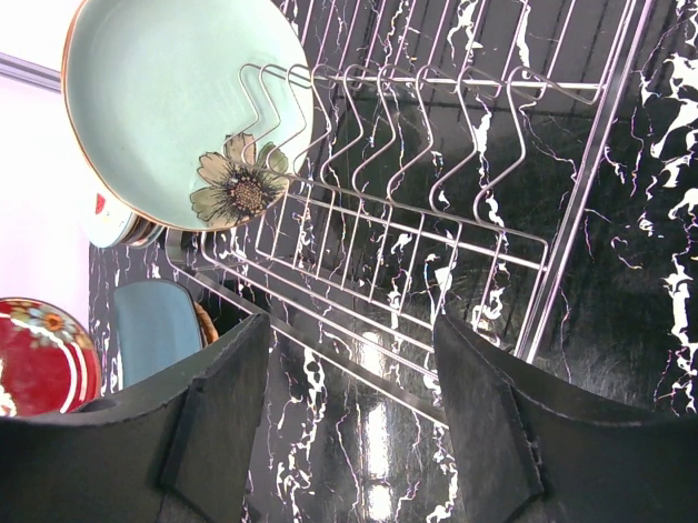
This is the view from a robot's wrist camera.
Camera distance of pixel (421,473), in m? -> Close to 0.334 meters.
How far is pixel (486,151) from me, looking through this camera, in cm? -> It's about 31.5 centimeters away.
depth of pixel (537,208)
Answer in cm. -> Around 29.0 centimeters.
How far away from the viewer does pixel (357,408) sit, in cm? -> Approximately 37.7 centimeters.
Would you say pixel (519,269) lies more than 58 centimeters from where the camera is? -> No
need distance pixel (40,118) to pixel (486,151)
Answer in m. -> Best guess: 0.848 meters.
